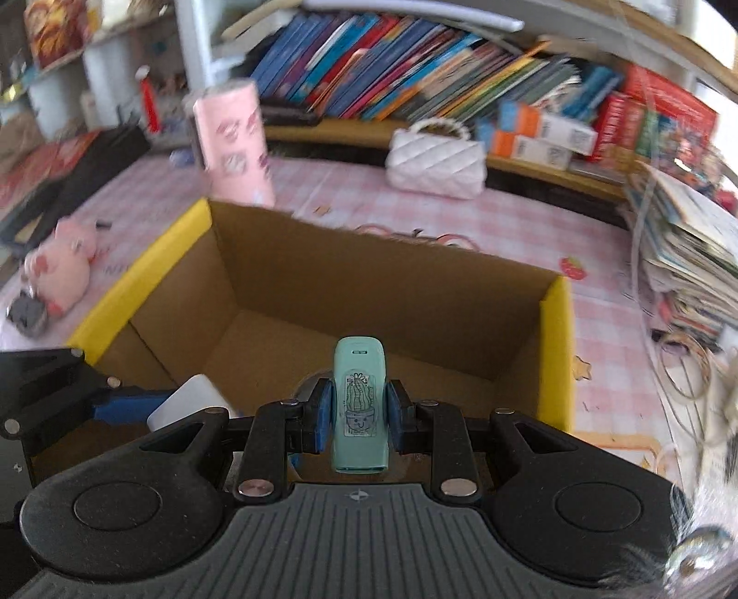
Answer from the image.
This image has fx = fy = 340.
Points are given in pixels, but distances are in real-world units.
From the point at column 367, row 164 to the point at column 290, row 349 it is 0.341 m.
The camera's distance to the point at column 290, row 349 comes out to 0.276 m.
The point at column 260, row 97 lies at a distance from the point at column 514, row 463 of about 0.635 m.
The z-distance from the camera to the point at column 514, row 463 is 0.063 m.
The distance from the camera to the point at column 260, row 97 is 0.511 m.
The point at column 367, row 164 sits 0.494 m from the camera.
From the lens, the point at column 506, row 453 is about 0.069 m away.
